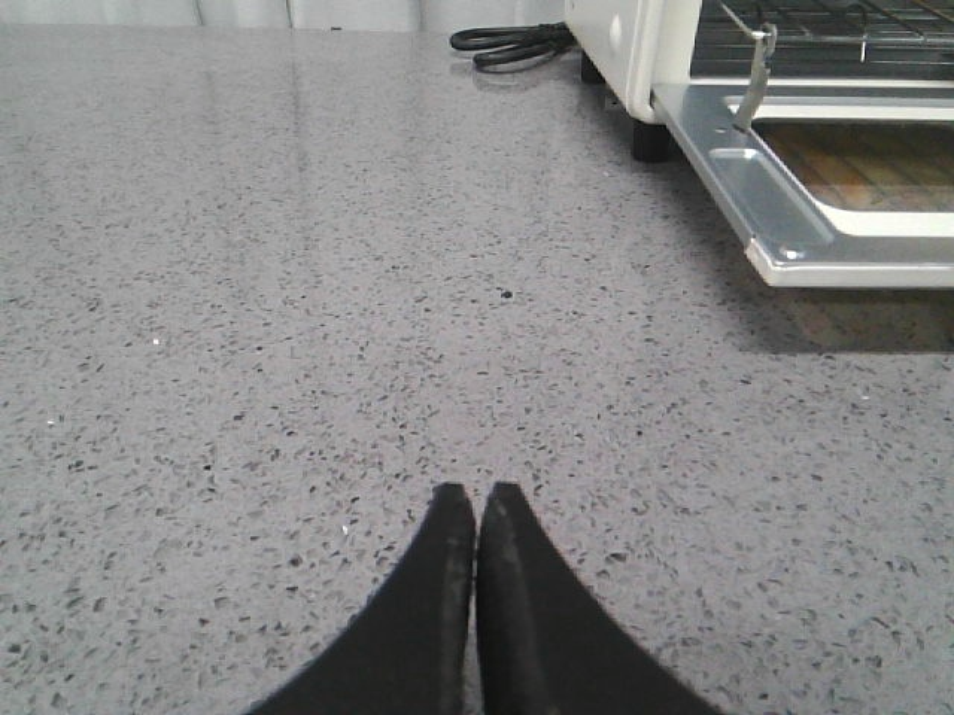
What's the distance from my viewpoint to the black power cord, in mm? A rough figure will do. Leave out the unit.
532
